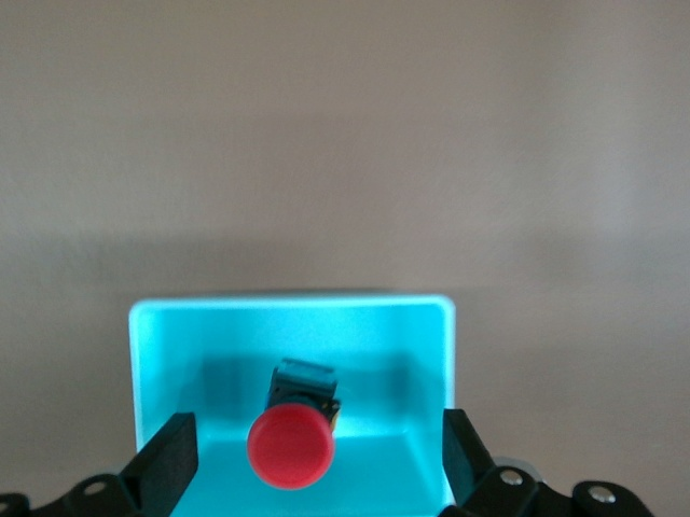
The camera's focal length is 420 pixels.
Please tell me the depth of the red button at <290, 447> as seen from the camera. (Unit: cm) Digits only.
17.7
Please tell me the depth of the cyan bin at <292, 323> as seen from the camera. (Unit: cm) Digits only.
25.3
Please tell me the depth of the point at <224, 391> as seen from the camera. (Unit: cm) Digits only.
25.3
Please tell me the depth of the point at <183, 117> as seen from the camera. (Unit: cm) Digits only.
24.2
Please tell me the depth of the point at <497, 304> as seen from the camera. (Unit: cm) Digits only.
25.7
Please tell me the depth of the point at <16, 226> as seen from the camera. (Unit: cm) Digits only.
24.3
